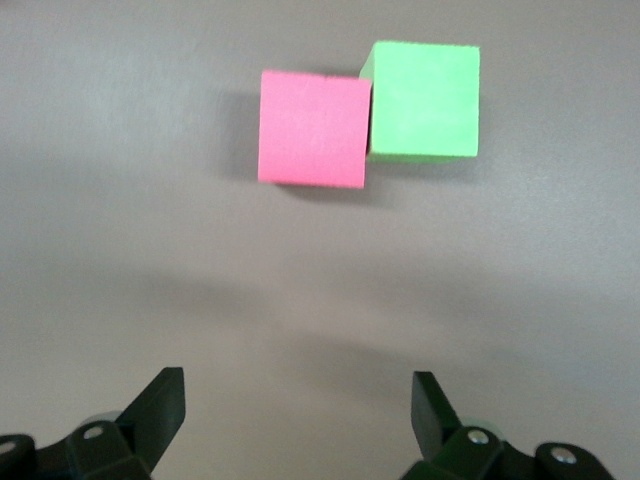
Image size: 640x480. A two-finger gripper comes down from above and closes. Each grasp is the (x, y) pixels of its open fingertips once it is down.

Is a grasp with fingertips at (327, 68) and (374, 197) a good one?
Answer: Yes

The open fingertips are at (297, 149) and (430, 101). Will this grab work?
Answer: No

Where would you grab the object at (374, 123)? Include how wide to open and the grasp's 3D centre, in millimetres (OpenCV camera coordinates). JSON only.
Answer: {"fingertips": [[361, 196], [363, 51]], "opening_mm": 90, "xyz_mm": [25, -75, 246]}

